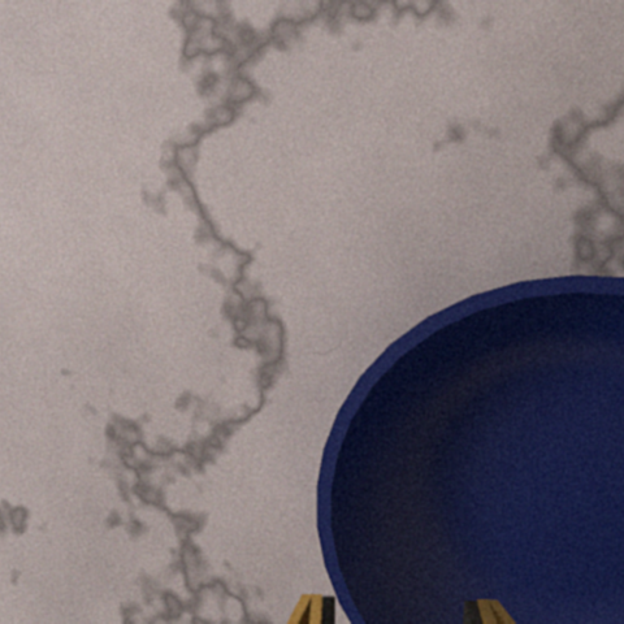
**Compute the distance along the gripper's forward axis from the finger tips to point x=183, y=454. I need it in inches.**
2.8

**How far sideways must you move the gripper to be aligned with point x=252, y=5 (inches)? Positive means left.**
1.0

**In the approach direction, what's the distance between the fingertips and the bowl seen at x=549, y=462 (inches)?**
1.8

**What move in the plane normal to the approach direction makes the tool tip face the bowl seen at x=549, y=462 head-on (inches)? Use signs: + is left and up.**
(-1.3, 0.2)

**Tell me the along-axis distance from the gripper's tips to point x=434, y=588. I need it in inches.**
1.8

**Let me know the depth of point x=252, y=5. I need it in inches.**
5.8

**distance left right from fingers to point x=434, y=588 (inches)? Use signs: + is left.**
-0.5

